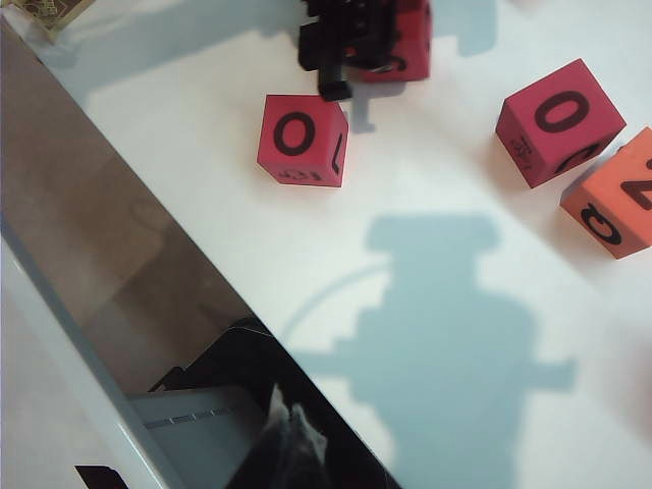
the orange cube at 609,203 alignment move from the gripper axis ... 164 millimetres to the right, 38 millimetres down
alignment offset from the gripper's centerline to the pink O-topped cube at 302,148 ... 16 millimetres to the left, 28 millimetres down
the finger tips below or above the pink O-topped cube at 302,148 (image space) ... below
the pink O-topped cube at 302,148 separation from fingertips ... 242 millimetres
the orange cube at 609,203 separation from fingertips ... 247 millimetres
